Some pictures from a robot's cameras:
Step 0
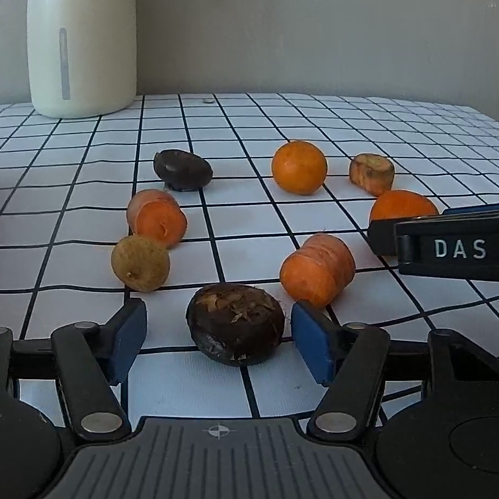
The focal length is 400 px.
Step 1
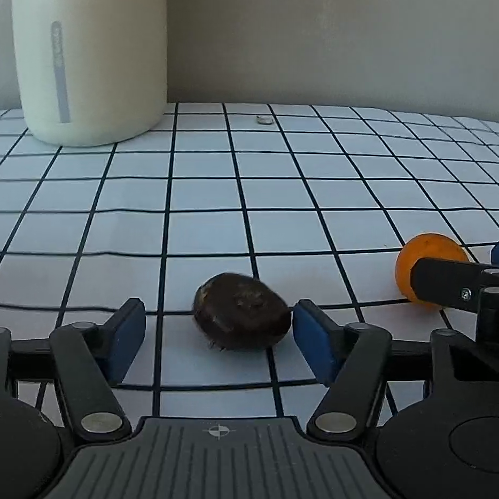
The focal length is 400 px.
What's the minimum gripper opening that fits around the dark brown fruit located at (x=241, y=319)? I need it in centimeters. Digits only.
3.8
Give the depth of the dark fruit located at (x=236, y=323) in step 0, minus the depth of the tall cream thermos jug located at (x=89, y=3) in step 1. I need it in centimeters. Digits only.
-10.4
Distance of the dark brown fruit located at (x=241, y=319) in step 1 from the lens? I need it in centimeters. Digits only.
15.1
